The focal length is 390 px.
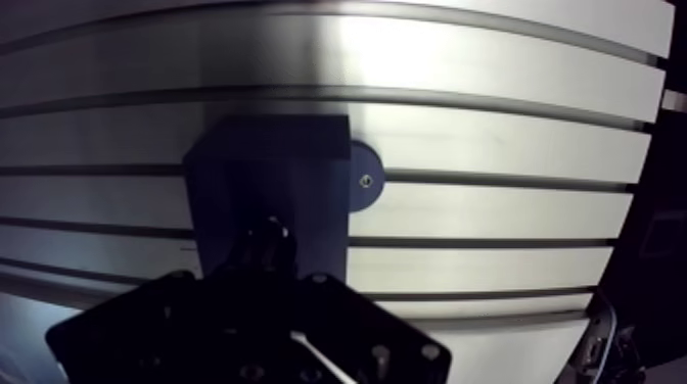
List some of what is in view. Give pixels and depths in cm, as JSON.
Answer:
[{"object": "round mounting ear", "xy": [365, 182], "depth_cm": 23.3}]

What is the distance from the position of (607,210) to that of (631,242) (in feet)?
5.415

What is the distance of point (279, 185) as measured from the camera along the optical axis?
0.170 meters

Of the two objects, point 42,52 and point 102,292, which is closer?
point 42,52

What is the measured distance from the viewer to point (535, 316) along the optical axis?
300 mm

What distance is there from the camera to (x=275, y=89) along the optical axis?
0.726 ft

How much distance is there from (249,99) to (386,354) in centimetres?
17.2

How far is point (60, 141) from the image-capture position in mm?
229

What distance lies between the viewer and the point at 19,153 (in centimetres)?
23.2

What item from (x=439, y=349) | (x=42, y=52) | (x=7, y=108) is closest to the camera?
(x=439, y=349)

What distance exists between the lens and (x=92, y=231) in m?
0.267

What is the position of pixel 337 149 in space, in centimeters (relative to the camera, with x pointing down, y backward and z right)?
(-2.4, -17.5, -0.1)

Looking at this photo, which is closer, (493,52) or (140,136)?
(493,52)

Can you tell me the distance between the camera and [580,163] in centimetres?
23.4

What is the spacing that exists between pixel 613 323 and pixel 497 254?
0.551ft

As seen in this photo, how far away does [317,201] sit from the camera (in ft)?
0.571

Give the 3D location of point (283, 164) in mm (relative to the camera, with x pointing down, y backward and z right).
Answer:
(-16, -166, -24)

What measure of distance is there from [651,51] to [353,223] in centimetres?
24.7
